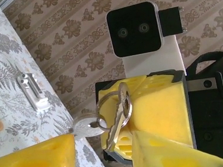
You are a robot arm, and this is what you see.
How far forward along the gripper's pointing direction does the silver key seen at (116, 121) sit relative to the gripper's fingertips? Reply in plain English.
Projected onto the approach axis, the distance from the fingertips to the silver key seen at (116, 121) comes to 17 mm.
